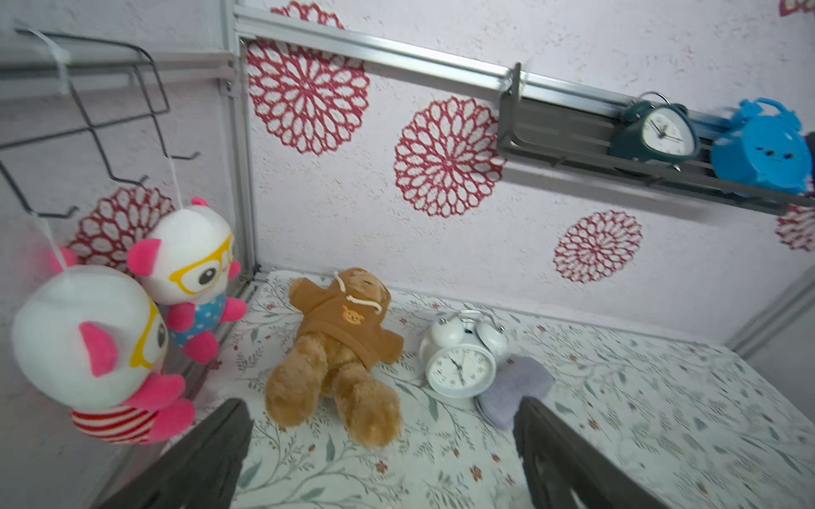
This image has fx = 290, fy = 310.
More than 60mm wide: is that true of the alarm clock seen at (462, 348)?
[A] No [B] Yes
B
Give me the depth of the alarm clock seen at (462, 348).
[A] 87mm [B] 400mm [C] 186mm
B
